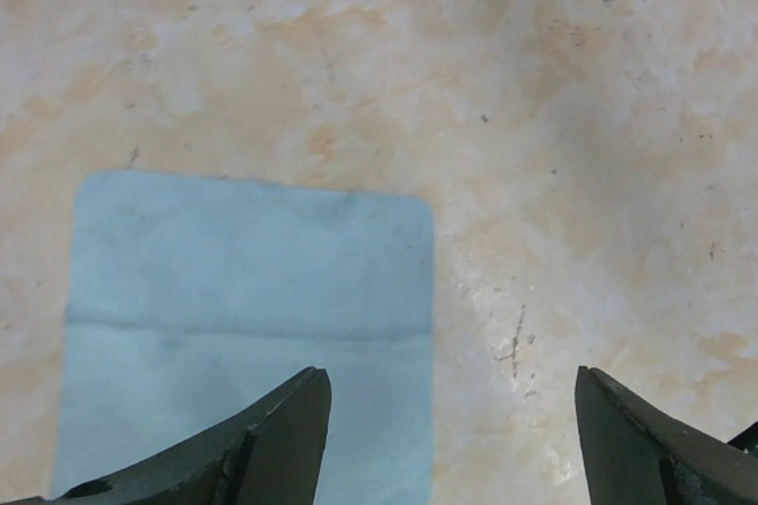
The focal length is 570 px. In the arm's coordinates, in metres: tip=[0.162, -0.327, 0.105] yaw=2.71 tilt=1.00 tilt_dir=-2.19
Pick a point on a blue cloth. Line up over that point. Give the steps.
Blue cloth: pixel (247, 282)
Where the gripper would land: (390, 377)
Gap right in the picture ≈ -0.058 m
Gap up in the picture ≈ 0.037 m
Picture right, in the arm's axes = (cos(yaw), sin(yaw)) = (cos(2.71), sin(2.71)) = (-0.908, 0.418)
Picture up, in the arm's axes = (-sin(yaw), cos(yaw)) = (-0.418, -0.908)
Move = gap right × picture right + gap up × picture up = -0.058 × (-0.908, 0.418) + 0.037 × (-0.418, -0.908) = (0.037, -0.058) m
Target = tip + move = (0.162, -0.327) + (0.037, -0.058) = (0.199, -0.385) m
Length of the move = √(0.037² + (-0.058)²) = 0.069 m
Lined up to begin with (within 0.02 m)? 0.069 ≥ 0.02, so no
